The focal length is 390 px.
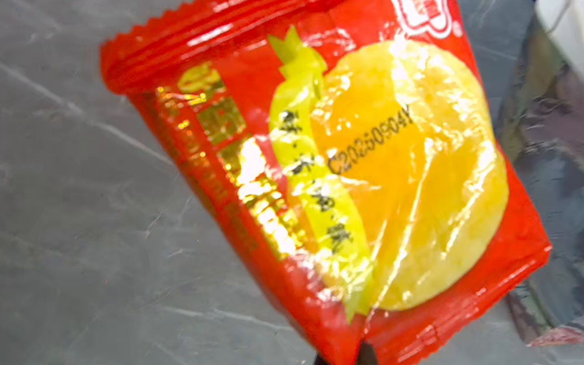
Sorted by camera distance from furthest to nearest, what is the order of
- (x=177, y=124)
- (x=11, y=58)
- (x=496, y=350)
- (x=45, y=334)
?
(x=11, y=58), (x=496, y=350), (x=45, y=334), (x=177, y=124)

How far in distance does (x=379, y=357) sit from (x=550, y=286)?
288 millimetres

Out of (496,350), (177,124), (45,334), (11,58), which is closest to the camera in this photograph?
(177,124)

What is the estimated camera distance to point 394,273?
0.293 ft

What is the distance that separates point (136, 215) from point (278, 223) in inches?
13.38

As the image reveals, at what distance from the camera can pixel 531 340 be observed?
361 millimetres

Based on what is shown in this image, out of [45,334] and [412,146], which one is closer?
[412,146]

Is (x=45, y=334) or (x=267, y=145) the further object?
(x=45, y=334)

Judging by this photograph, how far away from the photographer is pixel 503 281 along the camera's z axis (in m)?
0.098

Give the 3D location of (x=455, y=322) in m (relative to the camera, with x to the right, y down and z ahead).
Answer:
(0.041, 0.032, 0.097)

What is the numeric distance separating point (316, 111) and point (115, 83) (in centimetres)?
3.9

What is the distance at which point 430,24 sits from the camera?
0.288ft

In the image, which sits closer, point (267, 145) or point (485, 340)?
point (267, 145)

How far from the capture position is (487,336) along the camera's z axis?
37.3 cm

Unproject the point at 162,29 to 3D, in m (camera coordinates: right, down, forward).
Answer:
(-0.024, -0.028, 0.077)

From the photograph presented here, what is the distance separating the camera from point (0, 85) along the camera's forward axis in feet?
1.439

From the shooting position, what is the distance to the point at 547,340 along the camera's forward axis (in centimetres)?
36.2

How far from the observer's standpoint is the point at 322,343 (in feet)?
0.283

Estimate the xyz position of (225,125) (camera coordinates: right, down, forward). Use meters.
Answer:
(-0.013, -0.011, 0.081)

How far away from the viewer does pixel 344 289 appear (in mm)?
86

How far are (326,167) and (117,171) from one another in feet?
1.209

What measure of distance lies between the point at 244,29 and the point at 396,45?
35 mm
